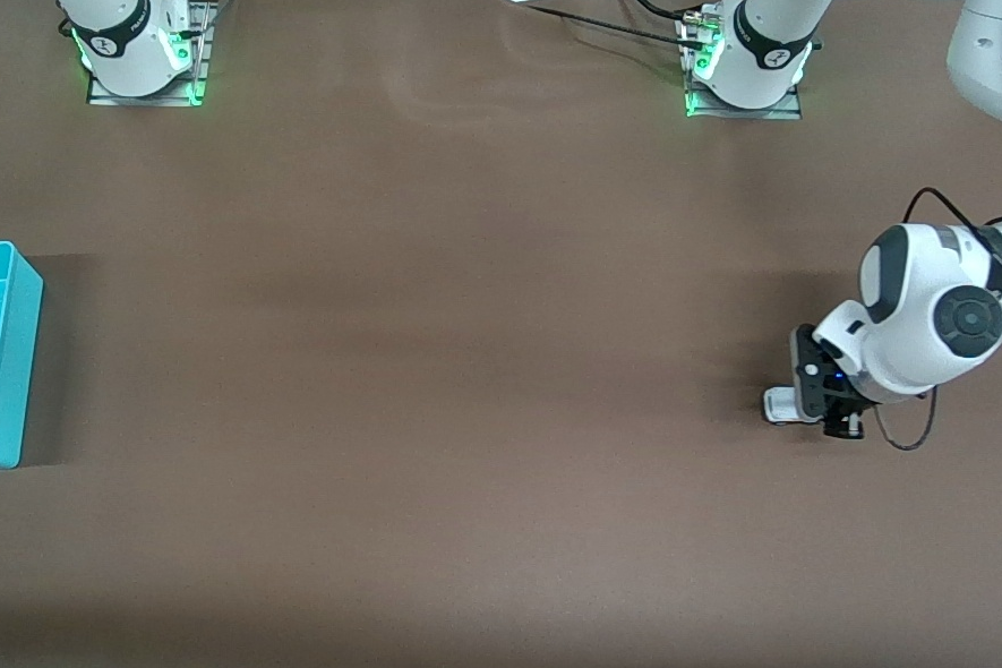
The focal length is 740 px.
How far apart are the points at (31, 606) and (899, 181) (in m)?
1.45
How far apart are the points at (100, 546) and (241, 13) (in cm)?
92.8
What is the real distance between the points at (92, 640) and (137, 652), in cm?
6.4
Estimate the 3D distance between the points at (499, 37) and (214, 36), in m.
0.50
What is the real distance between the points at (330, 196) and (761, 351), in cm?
71.1
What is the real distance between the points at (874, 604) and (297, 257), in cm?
96.1
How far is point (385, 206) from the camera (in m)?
1.19
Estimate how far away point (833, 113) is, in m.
1.24
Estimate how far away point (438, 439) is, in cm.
106.8
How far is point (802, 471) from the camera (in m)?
1.05
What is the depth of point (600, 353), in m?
1.11
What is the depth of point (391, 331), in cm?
111.9
